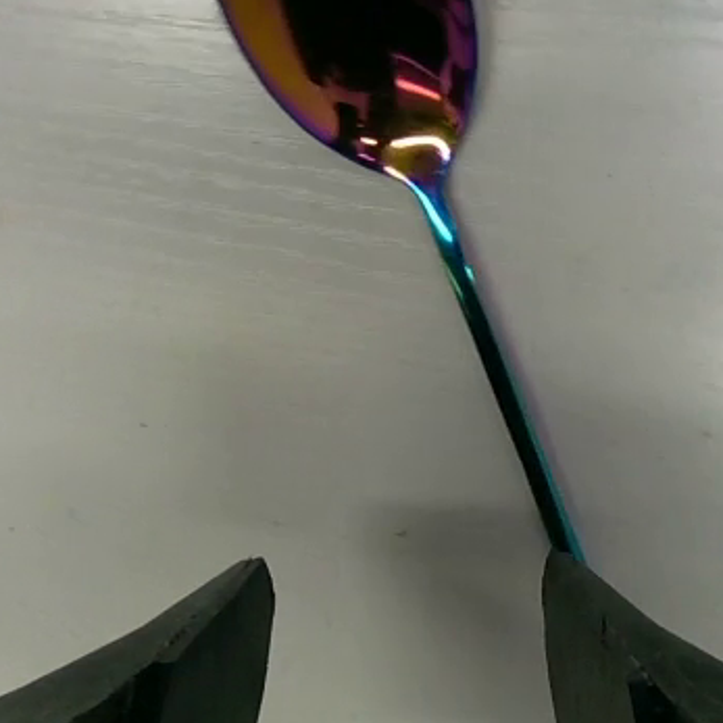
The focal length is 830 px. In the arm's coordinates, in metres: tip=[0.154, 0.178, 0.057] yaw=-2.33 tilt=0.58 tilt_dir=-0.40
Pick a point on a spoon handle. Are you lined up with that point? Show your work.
Spoon handle: at (530, 451)
Spot straight below the gripper: (446, 504)
Error right in the image ≈ 0.019 m
Error up in the image ≈ 0.015 m
Image right, in the arm's axes = (cos(yaw), sin(yaw)) = (cos(-2.33), sin(-2.33)) = (-0.688, -0.725)
Image up, in the arm's axes = (-sin(yaw), cos(yaw)) = (0.725, -0.688)
Move = error right · image right + error up · image up = 0.019 · (-0.688, -0.725) + 0.015 · (0.725, -0.688) = (-0.002, -0.024) m
Target = tip + move = (0.154, 0.178) + (-0.002, -0.024) = (0.152, 0.154) m
Distance to move = √((-0.002)² + (-0.024)²) = 0.024 m
Lined up (within 0.02 m)? 0.024 ≥ 0.02, so no
